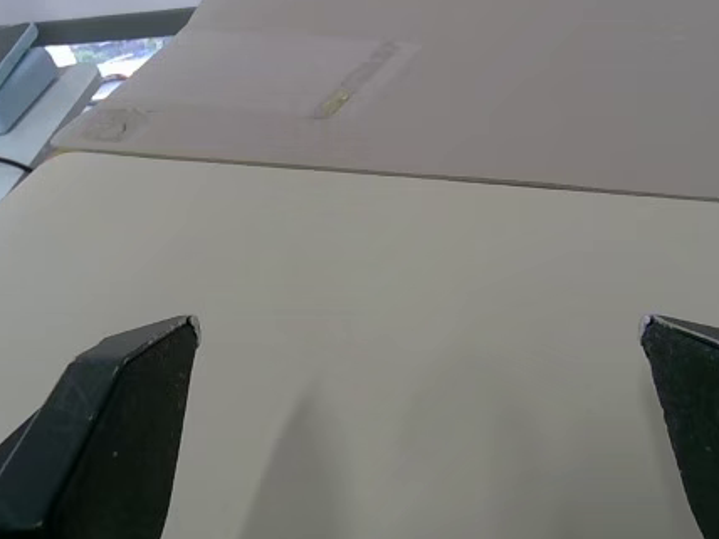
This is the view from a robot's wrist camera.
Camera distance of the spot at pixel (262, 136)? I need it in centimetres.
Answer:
25.6
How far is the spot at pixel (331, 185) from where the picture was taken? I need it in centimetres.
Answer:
22.1
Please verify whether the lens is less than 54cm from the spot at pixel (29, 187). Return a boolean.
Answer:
True
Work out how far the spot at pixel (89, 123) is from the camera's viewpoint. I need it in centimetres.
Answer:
29.0
